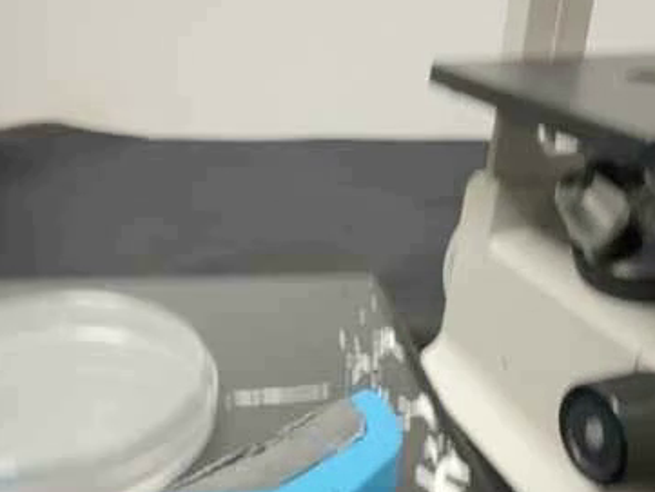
Is the spot at pixel x=187, y=171 nearer the camera than the spot at pixel x=508, y=196 is? no
How far is it from the spot at pixel x=508, y=196 over to the spot at pixel x=115, y=244 (inches)? 16.4 inches
If I'm looking through this camera, how far away is the spot at pixel x=115, y=244 (inches)? 29.2 inches
